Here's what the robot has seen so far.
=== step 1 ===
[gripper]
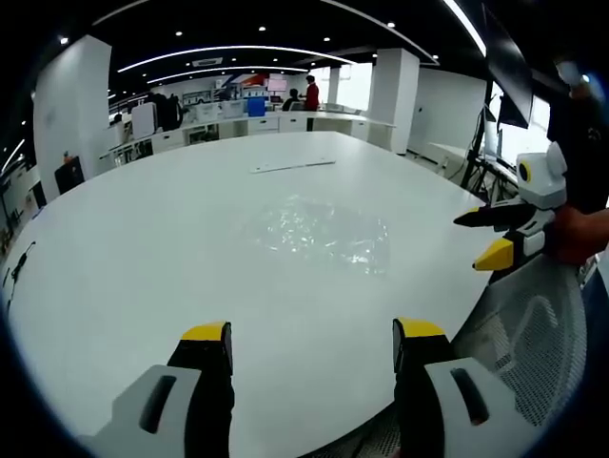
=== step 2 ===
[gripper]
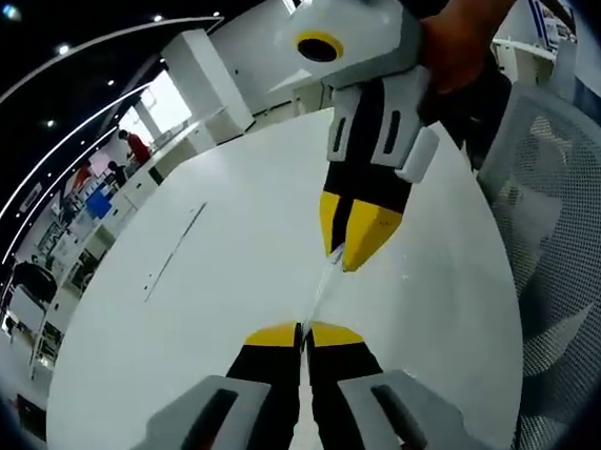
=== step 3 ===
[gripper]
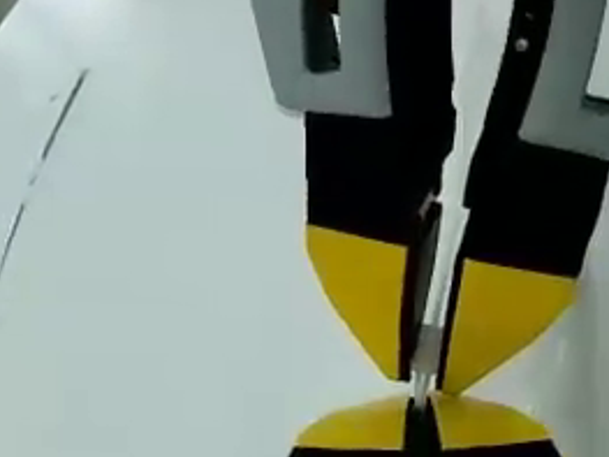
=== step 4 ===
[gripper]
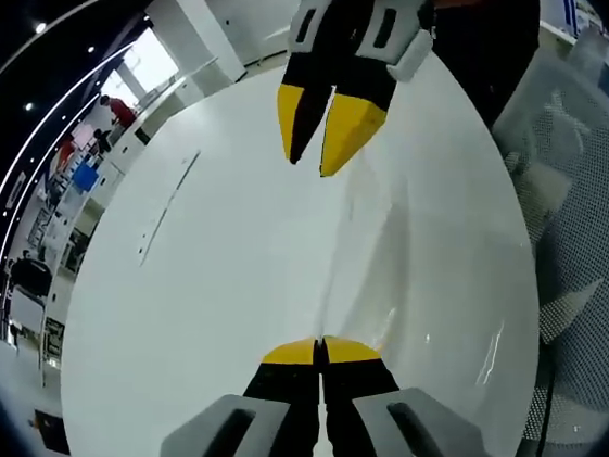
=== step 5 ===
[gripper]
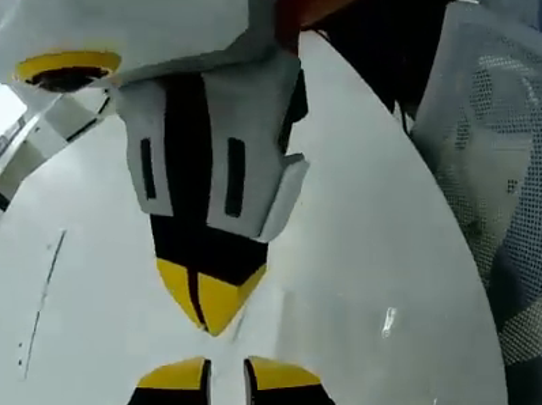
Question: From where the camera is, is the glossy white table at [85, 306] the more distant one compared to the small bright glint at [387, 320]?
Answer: Yes.

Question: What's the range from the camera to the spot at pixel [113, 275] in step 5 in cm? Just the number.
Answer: 32.2

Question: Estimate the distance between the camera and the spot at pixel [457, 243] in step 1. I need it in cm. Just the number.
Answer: 34.0

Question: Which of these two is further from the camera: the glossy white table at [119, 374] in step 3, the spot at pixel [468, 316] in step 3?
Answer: glossy white table at [119, 374] in step 3

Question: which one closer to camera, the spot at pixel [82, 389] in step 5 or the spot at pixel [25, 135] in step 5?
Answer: spot at pixel [82, 389] in step 5

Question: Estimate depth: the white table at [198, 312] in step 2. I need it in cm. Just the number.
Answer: 28.7

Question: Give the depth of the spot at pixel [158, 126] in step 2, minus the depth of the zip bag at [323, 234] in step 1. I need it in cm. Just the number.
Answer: 414.6

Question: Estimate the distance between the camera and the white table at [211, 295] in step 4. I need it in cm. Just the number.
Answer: 25.8

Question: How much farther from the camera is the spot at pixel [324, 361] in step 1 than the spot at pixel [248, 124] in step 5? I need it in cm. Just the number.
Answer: 8.2

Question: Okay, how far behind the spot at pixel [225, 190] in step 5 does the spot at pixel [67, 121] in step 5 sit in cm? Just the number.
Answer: 274.9

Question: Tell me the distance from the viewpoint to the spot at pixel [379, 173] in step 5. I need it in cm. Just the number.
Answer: 28.0

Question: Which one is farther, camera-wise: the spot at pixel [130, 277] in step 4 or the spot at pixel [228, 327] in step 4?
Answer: spot at pixel [130, 277] in step 4

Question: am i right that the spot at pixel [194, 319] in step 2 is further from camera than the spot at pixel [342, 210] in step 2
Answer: Yes.

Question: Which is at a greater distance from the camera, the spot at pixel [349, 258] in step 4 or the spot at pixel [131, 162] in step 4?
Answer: spot at pixel [131, 162] in step 4

